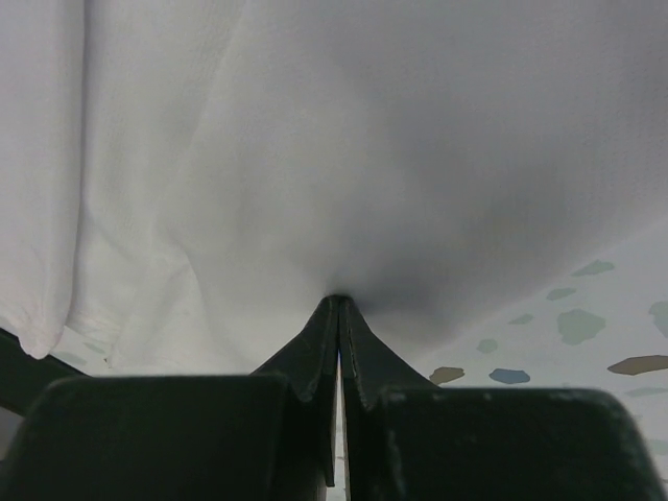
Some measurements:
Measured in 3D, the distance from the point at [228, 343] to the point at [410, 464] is 0.156 m.
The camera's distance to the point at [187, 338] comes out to 0.179 m.
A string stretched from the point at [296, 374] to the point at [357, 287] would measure 0.064 m.
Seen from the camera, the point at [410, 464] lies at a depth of 0.030 m.
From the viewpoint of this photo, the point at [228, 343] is 0.175 m away.
